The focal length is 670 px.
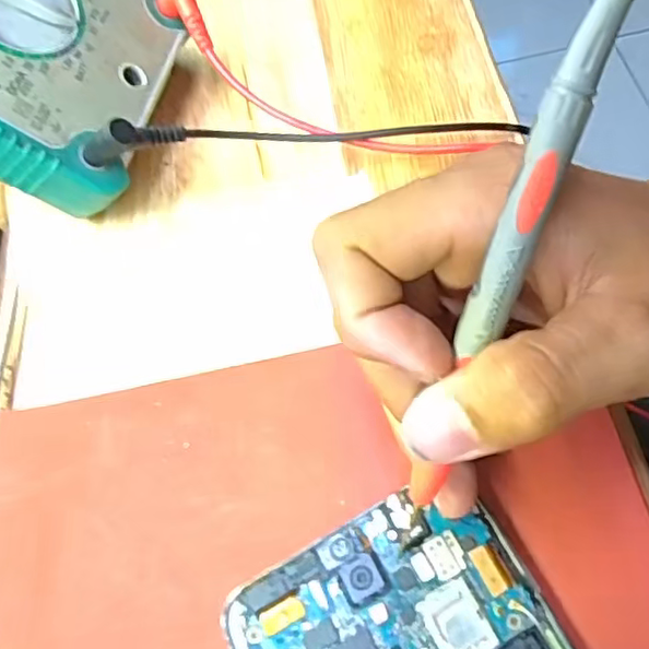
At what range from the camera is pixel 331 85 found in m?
0.290

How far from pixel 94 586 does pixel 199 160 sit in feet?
0.534

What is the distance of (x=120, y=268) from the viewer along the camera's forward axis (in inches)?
10.70

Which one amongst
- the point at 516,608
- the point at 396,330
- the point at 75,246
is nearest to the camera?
the point at 396,330

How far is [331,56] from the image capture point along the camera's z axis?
0.300 metres

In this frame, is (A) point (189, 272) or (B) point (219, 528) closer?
(B) point (219, 528)

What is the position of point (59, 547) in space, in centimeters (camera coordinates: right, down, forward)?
(-7.9, 6.6, 21.5)

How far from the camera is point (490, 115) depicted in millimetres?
269

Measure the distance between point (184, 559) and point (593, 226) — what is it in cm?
14.9

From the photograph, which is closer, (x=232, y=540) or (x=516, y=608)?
(x=516, y=608)

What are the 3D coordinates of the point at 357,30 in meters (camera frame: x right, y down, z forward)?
(0.016, -0.138, 0.304)

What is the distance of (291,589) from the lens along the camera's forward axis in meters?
0.191

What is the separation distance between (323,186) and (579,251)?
14.0cm

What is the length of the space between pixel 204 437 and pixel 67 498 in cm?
4.5

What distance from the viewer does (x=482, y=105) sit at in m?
0.271

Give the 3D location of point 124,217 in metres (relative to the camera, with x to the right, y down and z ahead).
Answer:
(-0.082, -0.044, 0.279)

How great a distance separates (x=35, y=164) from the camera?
238 millimetres

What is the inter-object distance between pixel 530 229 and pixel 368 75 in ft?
0.579

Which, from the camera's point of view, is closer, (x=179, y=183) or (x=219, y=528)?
(x=219, y=528)

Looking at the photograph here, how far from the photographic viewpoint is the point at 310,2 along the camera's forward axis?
31.9cm

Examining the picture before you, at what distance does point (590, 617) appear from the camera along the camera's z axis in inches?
7.07

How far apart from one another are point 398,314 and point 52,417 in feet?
0.451

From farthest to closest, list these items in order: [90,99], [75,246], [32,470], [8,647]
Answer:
[75,246] > [90,99] > [32,470] > [8,647]
